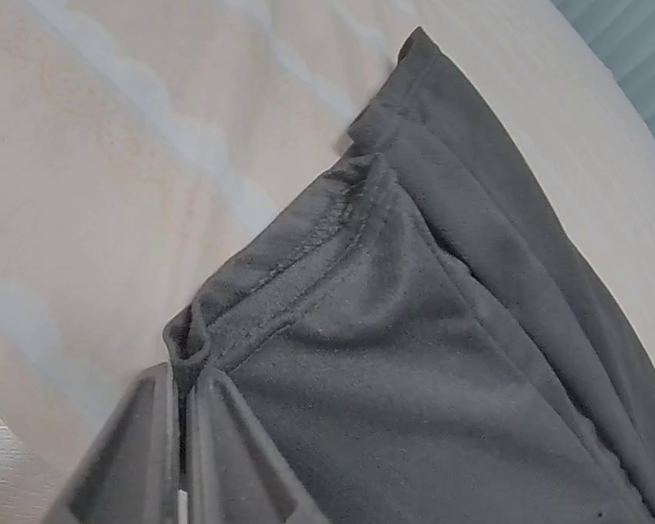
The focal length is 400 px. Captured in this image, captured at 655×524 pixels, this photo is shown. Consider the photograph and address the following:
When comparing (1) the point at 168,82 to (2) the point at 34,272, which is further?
(1) the point at 168,82

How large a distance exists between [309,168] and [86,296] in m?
0.091

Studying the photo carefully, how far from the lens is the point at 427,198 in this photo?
17.6 cm

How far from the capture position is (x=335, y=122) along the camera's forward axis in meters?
0.167

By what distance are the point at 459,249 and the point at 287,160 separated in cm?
8.8

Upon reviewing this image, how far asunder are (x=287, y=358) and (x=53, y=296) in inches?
2.71

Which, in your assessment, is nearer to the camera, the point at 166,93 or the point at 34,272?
the point at 34,272

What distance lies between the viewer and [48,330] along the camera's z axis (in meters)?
0.082

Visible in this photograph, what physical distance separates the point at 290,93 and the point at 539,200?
6.06 inches

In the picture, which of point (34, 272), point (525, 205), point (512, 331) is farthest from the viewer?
point (525, 205)

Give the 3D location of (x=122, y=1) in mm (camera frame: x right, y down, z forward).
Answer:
(-75, -101, 117)

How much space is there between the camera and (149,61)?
0.383ft

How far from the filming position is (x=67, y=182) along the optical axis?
9.0cm

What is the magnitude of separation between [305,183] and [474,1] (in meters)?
0.421

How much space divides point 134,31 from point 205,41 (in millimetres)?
30

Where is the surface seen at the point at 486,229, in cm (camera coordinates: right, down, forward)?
(7.5, -1.3, 19.2)

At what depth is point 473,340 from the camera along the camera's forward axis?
0.174 meters

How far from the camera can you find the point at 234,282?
0.112 meters

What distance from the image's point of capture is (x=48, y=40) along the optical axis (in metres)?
0.095

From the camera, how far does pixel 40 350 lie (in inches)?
3.27

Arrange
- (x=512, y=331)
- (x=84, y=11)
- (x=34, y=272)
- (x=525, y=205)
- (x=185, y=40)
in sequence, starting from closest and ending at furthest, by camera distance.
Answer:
(x=34, y=272) → (x=84, y=11) → (x=185, y=40) → (x=512, y=331) → (x=525, y=205)

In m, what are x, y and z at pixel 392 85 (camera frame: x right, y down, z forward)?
(0.035, -0.083, 0.186)
